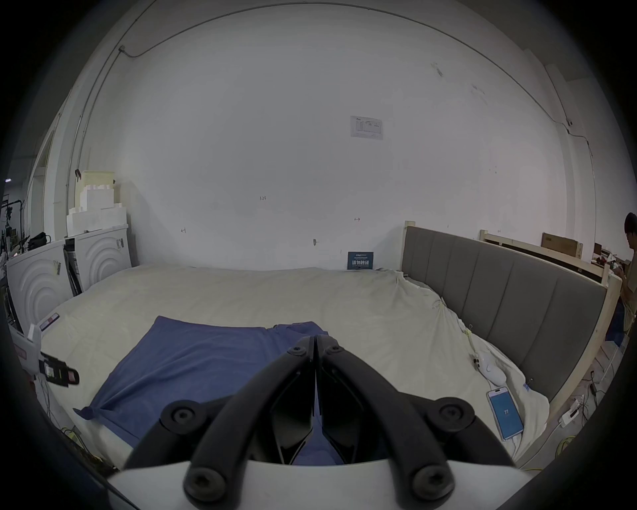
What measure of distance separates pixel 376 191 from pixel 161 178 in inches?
64.59

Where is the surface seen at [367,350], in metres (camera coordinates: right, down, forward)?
(0.136, 0.267, 0.478)

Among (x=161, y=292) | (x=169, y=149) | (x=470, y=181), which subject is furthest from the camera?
(x=470, y=181)

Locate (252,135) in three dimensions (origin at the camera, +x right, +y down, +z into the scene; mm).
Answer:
(-444, -798, 1046)

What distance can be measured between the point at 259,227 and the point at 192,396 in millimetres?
1045

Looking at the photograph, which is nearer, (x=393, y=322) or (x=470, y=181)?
(x=393, y=322)

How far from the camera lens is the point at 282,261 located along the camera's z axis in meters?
1.243

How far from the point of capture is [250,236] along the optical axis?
1.201m

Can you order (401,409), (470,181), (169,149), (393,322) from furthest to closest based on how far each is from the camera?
(470,181)
(169,149)
(393,322)
(401,409)

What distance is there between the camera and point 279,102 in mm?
992

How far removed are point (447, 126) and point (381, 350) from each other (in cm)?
165.1

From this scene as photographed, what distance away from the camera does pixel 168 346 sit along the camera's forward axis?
0.403 m

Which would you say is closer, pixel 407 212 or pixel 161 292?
pixel 161 292

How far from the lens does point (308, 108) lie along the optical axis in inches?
39.89

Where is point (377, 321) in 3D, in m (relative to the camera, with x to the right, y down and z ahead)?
(0.204, 0.230, 0.610)

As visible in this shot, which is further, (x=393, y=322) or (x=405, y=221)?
(x=405, y=221)

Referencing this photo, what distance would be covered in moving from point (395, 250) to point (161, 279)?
1.544 meters

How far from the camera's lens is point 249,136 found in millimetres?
1045

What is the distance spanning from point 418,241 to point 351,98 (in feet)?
3.486

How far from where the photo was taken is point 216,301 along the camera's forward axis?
2.335 feet

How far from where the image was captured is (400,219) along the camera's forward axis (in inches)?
47.64

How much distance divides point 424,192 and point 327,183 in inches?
27.43

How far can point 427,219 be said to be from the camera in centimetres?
121.4
